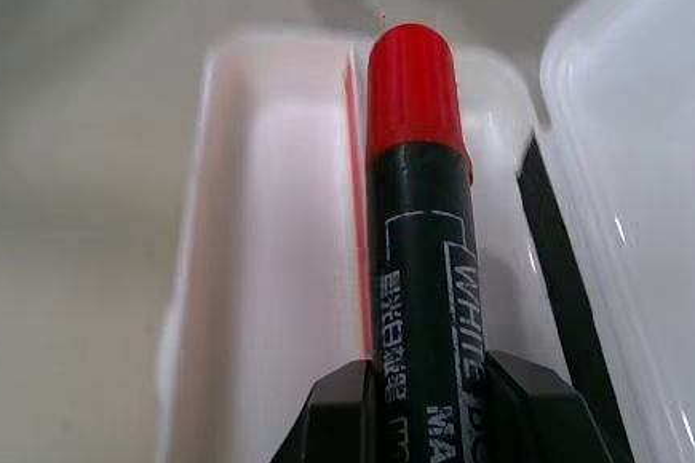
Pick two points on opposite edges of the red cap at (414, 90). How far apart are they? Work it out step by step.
Actual span ≈ 1.7 cm
Endpoints: (368, 94), (456, 88)
Apparent span = sqrt((456 - 368)^2 + (94 - 88)^2) = 88 px
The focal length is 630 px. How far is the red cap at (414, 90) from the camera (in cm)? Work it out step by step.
Distance = focal length * actual span / apparent span = 630 * 1.7 / 88 = 12.2 cm
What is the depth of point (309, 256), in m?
0.140
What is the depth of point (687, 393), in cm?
12.0
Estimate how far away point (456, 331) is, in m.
0.091
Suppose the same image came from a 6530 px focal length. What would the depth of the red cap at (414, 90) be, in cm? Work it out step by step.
Distance = focal length * actual span / apparent span = 6530 * 1.7 / 88 = 126.1 cm
